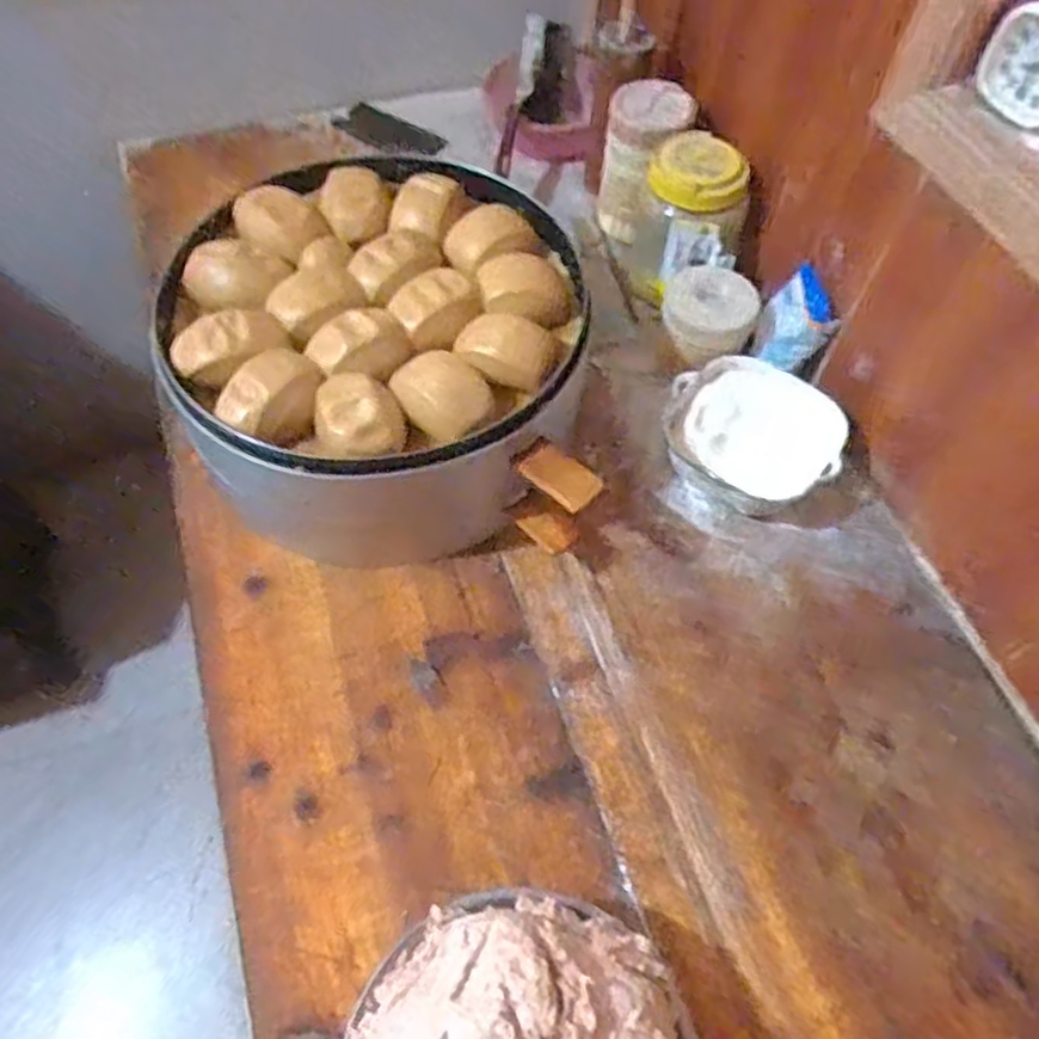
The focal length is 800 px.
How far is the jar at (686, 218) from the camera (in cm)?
101.7
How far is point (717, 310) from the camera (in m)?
0.949
